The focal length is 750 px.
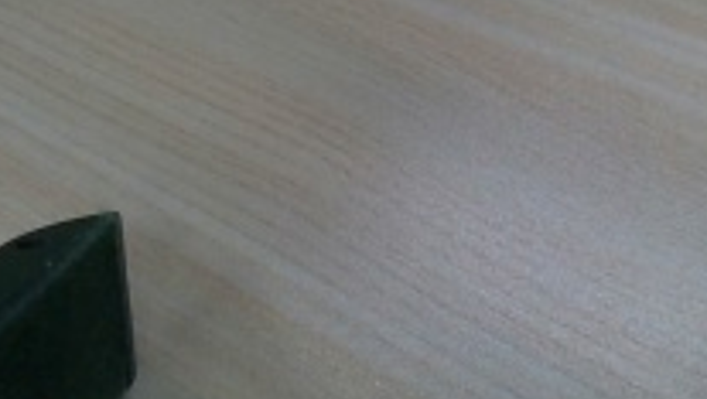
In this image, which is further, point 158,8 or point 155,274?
point 158,8

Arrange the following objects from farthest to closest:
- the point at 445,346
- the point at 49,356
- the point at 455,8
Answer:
the point at 455,8 > the point at 445,346 > the point at 49,356

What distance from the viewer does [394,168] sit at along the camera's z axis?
0.112m

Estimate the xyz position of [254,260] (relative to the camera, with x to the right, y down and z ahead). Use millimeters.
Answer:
(-14, 9, 108)

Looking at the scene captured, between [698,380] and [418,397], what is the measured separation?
0.122ft

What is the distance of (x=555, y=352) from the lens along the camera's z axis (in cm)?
9.9

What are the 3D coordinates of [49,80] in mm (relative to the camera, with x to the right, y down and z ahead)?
(-49, -19, 124)

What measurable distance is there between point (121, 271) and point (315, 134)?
1.58 inches

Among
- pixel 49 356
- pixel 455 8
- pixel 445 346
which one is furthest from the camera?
pixel 455 8

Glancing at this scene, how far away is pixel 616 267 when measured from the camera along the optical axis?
103 millimetres

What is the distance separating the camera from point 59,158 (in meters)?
0.118

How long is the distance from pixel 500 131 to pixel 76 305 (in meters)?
0.066

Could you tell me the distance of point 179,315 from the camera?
106 millimetres

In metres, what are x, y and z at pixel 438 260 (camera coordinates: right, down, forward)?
(0.012, 0.009, 0.106)

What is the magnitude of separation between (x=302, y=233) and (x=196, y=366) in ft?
0.076

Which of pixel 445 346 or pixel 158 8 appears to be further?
pixel 158 8

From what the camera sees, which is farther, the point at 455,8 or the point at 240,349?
the point at 455,8

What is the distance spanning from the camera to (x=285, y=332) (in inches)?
4.07

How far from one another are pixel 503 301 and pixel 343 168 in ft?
0.102

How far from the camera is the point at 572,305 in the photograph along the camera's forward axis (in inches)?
3.99

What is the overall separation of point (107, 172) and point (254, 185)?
0.023 m

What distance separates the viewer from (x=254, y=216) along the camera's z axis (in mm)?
111

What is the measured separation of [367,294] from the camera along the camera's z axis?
10.4 centimetres
